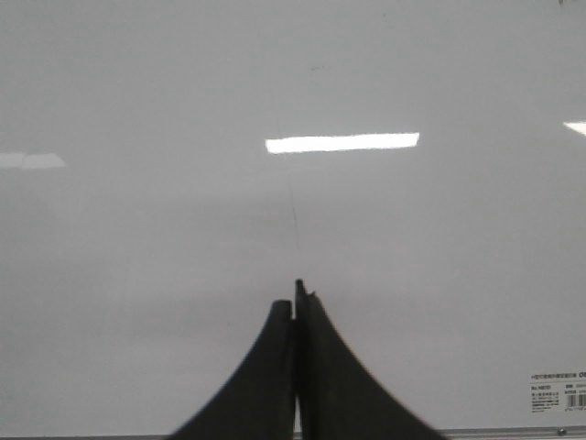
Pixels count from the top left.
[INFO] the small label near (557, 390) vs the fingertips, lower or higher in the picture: lower
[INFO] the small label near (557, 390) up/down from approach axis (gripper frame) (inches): down: 5.7
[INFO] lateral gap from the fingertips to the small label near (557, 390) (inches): right: 6.8
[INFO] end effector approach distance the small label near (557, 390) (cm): 14.2
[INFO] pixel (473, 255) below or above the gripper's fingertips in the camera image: above
